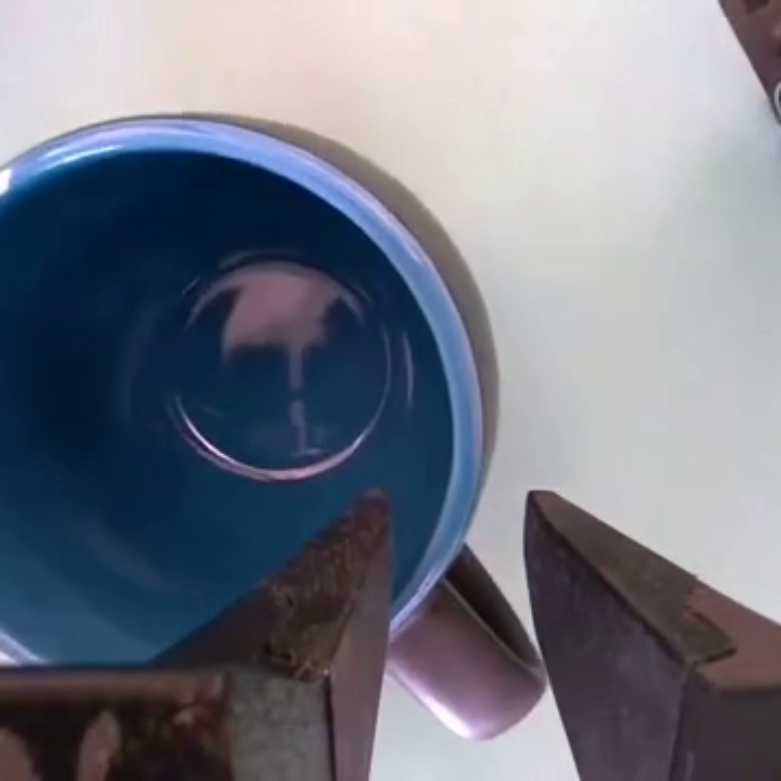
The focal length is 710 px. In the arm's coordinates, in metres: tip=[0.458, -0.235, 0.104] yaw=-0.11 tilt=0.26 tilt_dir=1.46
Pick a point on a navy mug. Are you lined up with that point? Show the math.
Navy mug: at (176, 413)
Where the gripper would land: (461, 519)
Error right in the picture ~ -0.060 m
Error up in the picture ~ 0.012 m
Picture right, in the arm's axes = (cos(yaw), sin(yaw)) = (cos(-0.11), sin(-0.11)) = (0.994, -0.110)
Picture up, in the arm's axes = (-sin(yaw), cos(yaw)) = (0.110, 0.994)
Move = error right * picture right + error up * picture up = -0.060 * (0.994, -0.110) + 0.012 * (0.110, 0.994) = (-0.058, 0.019) m
Goal = tip + move = (0.458, -0.235) + (-0.058, 0.019) = (0.400, -0.216) m
Length of the move = sqrt((-0.058)**2 + 0.019**2) = 0.061 m
Lined up (within 0.02 m)? 0.061 >= 0.02, so no
